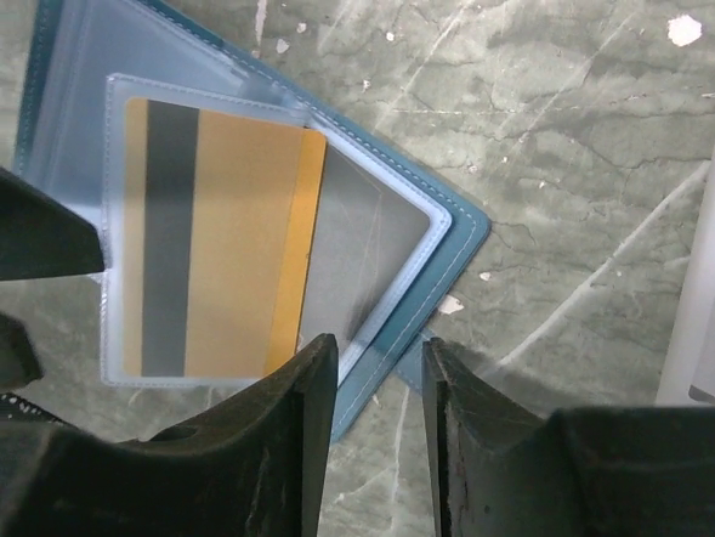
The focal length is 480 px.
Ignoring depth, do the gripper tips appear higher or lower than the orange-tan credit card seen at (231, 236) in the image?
The gripper tips are lower in the image.
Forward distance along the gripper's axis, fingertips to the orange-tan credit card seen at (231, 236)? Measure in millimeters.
Still 22mm.
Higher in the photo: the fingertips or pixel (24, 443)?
In the photo, the fingertips appear higher than pixel (24, 443).
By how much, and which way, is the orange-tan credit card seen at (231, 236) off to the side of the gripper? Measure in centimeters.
Roughly 4.8cm left for the orange-tan credit card seen at (231, 236).
